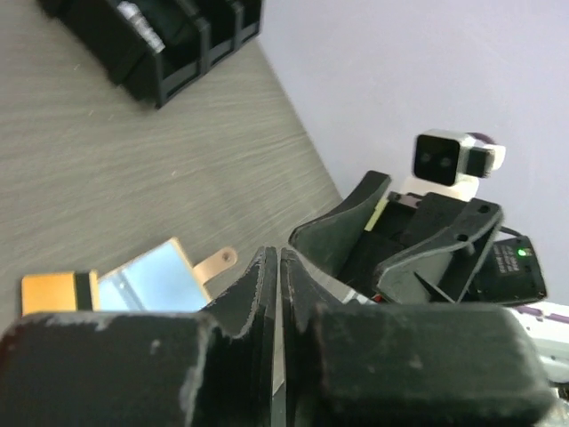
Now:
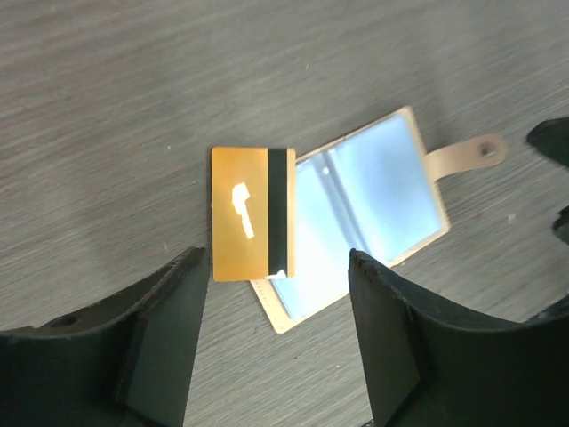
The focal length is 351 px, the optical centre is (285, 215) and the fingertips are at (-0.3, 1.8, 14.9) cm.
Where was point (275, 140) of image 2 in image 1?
[79, 266]
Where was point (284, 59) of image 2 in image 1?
[80, 211]
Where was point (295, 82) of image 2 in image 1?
[90, 226]
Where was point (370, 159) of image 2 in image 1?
[154, 273]
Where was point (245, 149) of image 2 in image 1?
[53, 275]
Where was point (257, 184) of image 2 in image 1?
[65, 300]
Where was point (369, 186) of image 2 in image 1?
[156, 292]
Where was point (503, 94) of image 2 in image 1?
[232, 227]
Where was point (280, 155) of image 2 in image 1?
[83, 277]
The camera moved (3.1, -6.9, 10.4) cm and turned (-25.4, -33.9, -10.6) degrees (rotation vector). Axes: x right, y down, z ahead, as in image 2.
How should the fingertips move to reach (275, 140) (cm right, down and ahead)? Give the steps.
In image 1: (79, 266)
Lens distortion: small
Corrected for the turn = (79, 266) rotated by (25.4, 33.9, 10.6) degrees = (314, 90)
Shift in y = 90 - 140 = -50 px
Pixels from centre = 90 - 215 = -125 px
Depth = (focal length * move down - pixels from centre * move ahead) / shift = (351 * (-6.9) - (-125) * 10.4) / (-50) = (-2421.9 - (-1300)) / (-50) = -1121.9 / (-50) = 22.4 cm
Right of the camera = (x - centre x) * depth / focal length = (275 - 285) * 22.4 / 351 = -0.6 cm
Down from the camera = (y - centre y) * depth / focal length = (140 - 215) * 22.4 / 351 = -4.8 cm
Offset = (right, down, depth) - fingertips = (-0.6, -4.8, 22.4) - (-0.3, 1.8, 14.9) = (-0.3, -6.6, 7.5) cm
Between the fingers? no
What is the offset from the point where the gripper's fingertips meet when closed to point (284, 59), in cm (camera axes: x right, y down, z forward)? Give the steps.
In image 1: (80, 211)
Lens distortion: small, but the point shifts too little to triangulate reliably
Depth ~ 22.9 cm
Right of the camera = (x - centre x) * depth / focal length = (284 - 285) * 22.9 / 351 = -0.1 cm
Down from the camera = (y - centre y) * depth / focal length = (59 - 215) * 22.9 / 351 = -10.2 cm
Offset = (right, down, depth) - fingertips = (-0.1, -10.2, 22.9) - (-0.3, 1.8, 14.9) = (0.2, -12.0, 8.0) cm
Between the fingers? no
